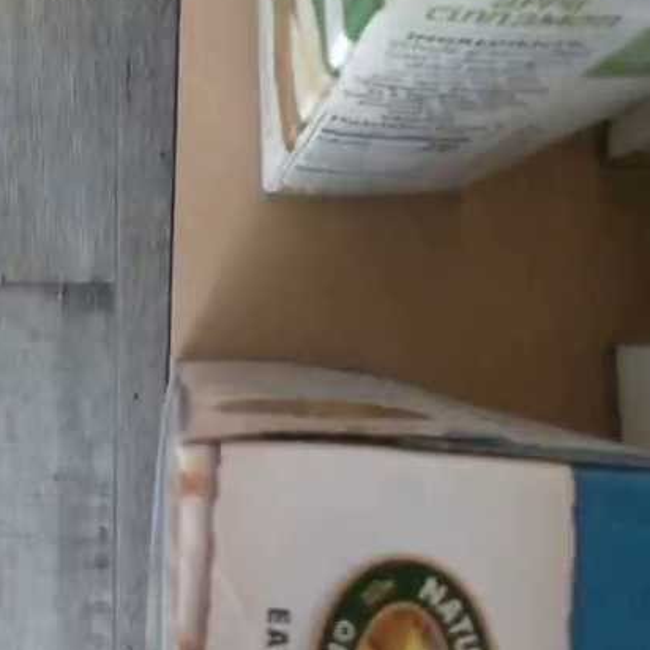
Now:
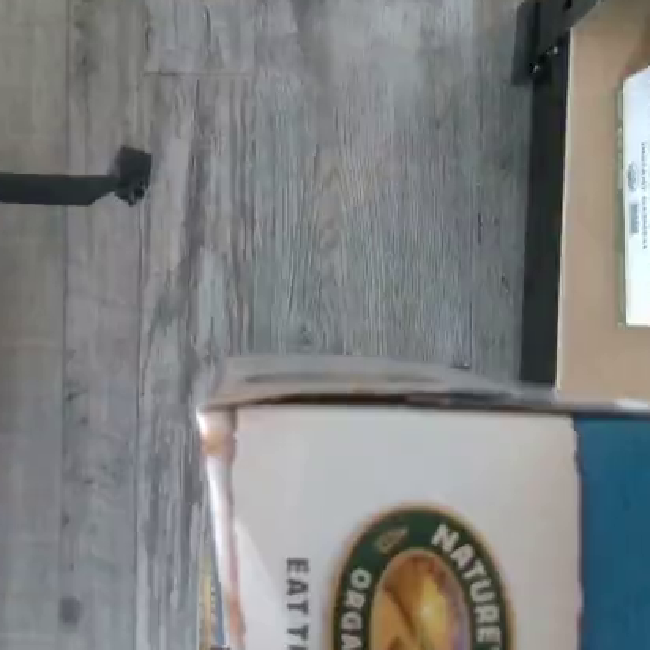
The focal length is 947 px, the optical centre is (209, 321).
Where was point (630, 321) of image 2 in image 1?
[265, 185]
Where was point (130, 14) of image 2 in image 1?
out of view
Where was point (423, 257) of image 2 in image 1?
[49, 123]
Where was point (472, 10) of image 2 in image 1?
out of view
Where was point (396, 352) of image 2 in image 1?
[10, 262]
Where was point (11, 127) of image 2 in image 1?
out of view
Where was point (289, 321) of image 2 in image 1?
out of view
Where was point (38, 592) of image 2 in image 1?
out of view
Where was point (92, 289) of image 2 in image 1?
out of view
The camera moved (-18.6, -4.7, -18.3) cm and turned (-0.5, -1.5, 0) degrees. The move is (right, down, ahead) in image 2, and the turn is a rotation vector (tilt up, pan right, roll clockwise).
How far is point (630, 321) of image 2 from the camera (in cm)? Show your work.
Match in image 1: (265, 185)
Lens distortion: small
Corrected for the turn = (265, 185) rotated by (0.5, 1.5, 0) degrees = (290, 176)
Parallax in x = 290 - 630 = -340 px
Pixels from centre = 290 - 209 = 81 px
Depth = (focal length * move right - pixels from centre * move ahead) / parallax = (947 * (-18.6) - 81 * (-18.3)) / (-340) = (-17614.2 - (-1482.3)) / (-340) = -16131.9 / (-340) = 47.4 cm
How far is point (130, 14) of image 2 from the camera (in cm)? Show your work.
Match in image 1: out of view, so can't triangulate
Depth: about 58.7 cm
